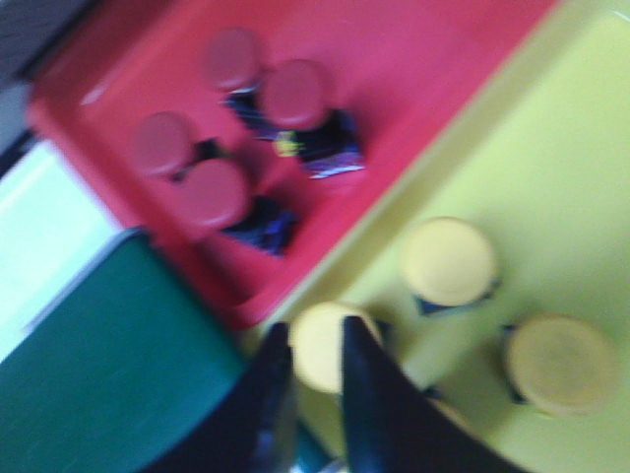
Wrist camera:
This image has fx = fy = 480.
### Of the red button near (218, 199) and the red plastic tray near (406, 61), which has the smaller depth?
red button

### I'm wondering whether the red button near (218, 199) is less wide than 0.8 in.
nope

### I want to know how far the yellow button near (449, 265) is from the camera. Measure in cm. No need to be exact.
20

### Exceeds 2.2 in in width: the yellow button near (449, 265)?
nope

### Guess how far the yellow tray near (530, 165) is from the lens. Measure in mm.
274

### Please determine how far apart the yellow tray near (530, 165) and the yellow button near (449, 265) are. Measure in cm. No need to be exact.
11

